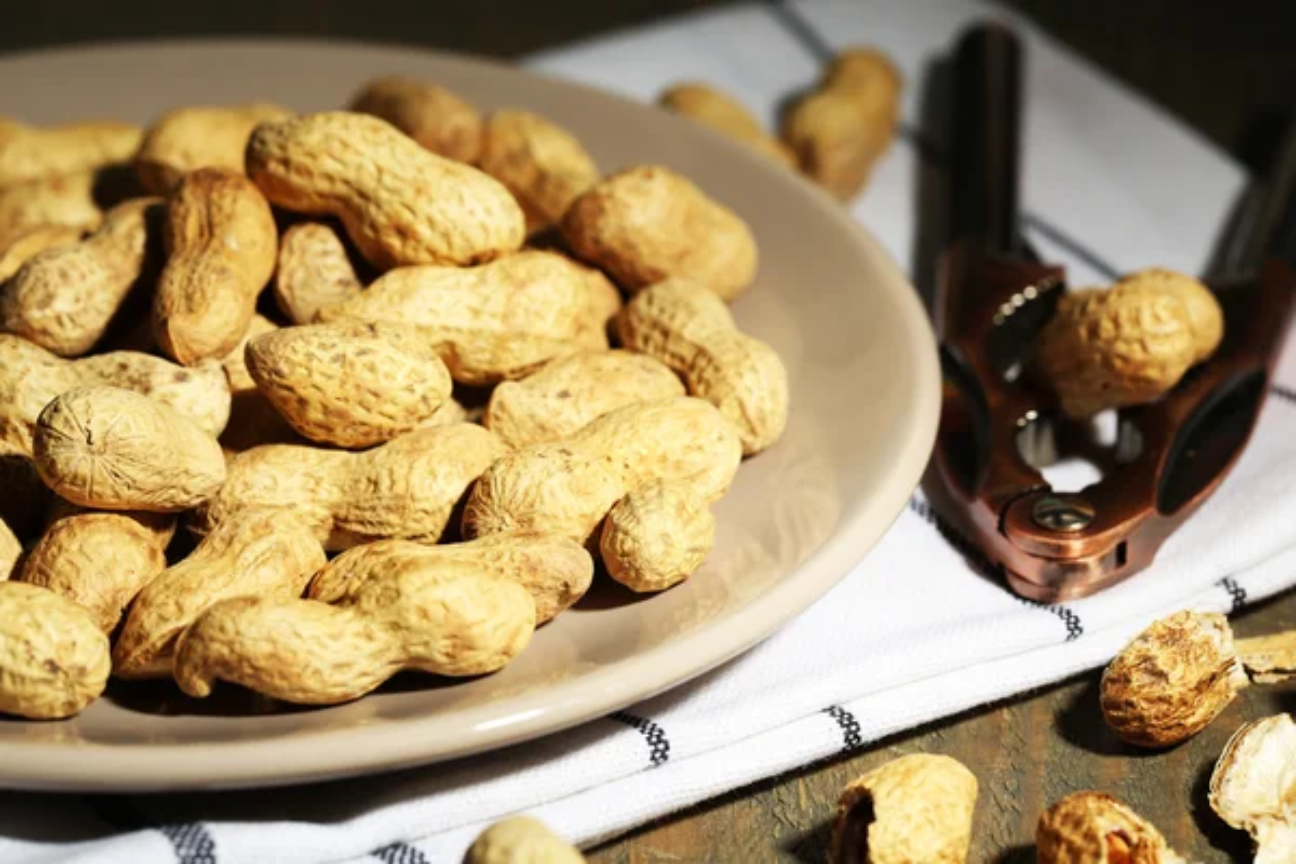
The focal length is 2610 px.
What's the distance from my viewpoint to the single peanut shell at [359, 484]? Round it.
Answer: 32 cm.
How long is the single peanut shell at [359, 484], as best you can tell? Round it.
Answer: 4 cm.
Can you estimate how long the scattered peanut at [357, 636] is? Round it.
Answer: 4 cm.
What's the camera's distance to the scattered peanut at [357, 636]? Round it.
Answer: 29 cm.
